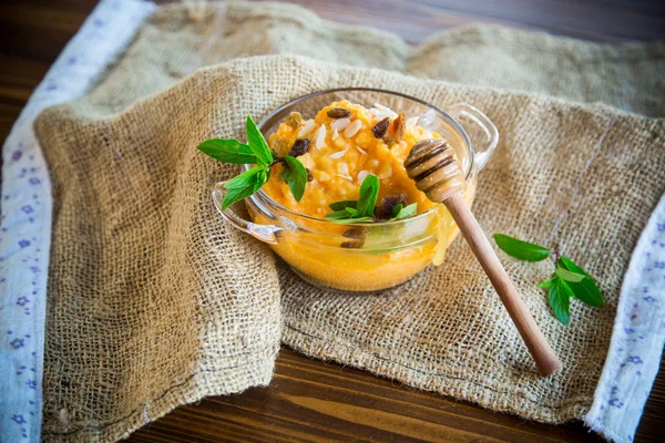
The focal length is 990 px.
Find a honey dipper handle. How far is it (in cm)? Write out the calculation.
Position in the image: (503, 286)
Edges: (452, 195), (552, 372)
Apparent size = √((552 − 452)² + (372 − 195)²) = 203 px
Physical size ≈ 11.3 cm
Distance from the camera = focal length × physical size / apparent size = 990 × 11.3 / 203 = 55.1 cm
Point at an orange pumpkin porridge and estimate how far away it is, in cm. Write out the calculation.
Position in the image: (341, 178)
Edges: (324, 107), (388, 285)
Apparent size = √((388 − 324)² + (285 − 107)²) = 189 px
Physical size ≈ 10.8 cm
Distance from the camera = focal length × physical size / apparent size = 990 × 10.8 / 189 = 56.6 cm
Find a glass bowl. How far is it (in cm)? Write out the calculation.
Position in the image: (384, 238)
Edges: (277, 254), (494, 130)
Apparent size = √((494 − 277)² + (254 − 130)²) = 250 px
Physical size ≈ 14.3 cm
Distance from the camera = focal length × physical size / apparent size = 990 × 14.3 / 250 = 56.6 cm
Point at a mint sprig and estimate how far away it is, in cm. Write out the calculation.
Position in the image: (257, 158)
Edges: (198, 145), (306, 184)
Apparent size = √((306 − 198)² + (184 − 145)²) = 115 px
Physical size ≈ 6.4 cm
Distance from the camera = focal length × physical size / apparent size = 990 × 6.4 / 115 = 55.1 cm
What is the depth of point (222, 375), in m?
0.549
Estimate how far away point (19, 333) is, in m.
0.579
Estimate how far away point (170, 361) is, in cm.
55.9
